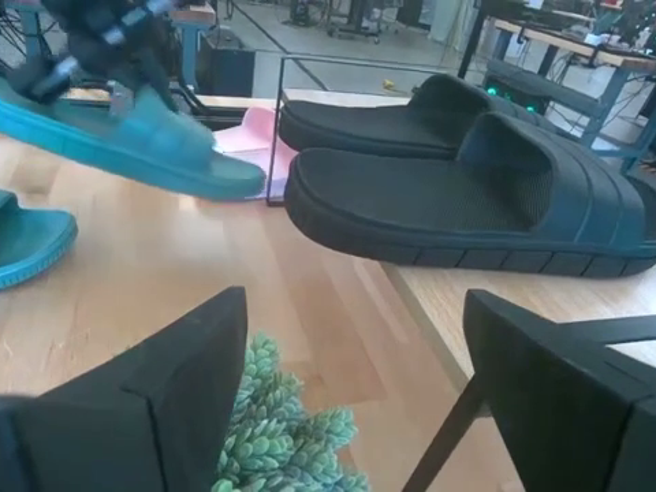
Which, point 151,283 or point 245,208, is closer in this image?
point 151,283

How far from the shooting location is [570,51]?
3407 mm

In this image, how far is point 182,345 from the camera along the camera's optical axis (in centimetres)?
7.6

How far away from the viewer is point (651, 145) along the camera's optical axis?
384.1 cm

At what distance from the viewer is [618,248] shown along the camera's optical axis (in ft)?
0.89

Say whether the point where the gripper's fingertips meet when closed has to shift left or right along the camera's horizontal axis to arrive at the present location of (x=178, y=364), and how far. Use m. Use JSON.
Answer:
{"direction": "left", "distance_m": 0.030}

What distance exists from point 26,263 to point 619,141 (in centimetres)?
437.7

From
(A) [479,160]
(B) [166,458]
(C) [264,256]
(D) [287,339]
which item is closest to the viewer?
(B) [166,458]

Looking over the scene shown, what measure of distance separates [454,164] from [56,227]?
361 mm

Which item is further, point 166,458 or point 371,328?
point 371,328

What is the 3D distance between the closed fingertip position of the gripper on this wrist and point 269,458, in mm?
84

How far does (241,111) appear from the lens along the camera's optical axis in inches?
31.37

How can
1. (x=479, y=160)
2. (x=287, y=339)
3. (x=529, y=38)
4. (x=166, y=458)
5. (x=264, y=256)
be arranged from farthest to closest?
(x=529, y=38), (x=264, y=256), (x=287, y=339), (x=479, y=160), (x=166, y=458)

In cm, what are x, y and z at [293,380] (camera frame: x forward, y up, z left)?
(20.2, -6.1, 1.6)

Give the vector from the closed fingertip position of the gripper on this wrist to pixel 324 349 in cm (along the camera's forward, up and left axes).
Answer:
(28.2, -7.2, 0.9)

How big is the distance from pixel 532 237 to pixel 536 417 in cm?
20.0

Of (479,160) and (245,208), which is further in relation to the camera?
(245,208)

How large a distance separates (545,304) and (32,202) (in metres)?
0.52

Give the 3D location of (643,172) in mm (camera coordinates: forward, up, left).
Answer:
(3963, 638, -2745)

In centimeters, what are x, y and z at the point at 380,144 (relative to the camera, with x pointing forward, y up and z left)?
(31.6, 7.2, -3.7)

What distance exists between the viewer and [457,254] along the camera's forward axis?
0.25 meters

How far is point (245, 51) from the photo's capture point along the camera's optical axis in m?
2.73

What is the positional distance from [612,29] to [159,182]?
4125 mm

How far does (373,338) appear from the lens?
414mm

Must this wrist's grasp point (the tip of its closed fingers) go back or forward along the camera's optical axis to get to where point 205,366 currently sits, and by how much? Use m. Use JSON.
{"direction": "back", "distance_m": 0.026}

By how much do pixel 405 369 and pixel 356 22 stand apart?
5.37 meters

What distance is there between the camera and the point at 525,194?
0.915 feet
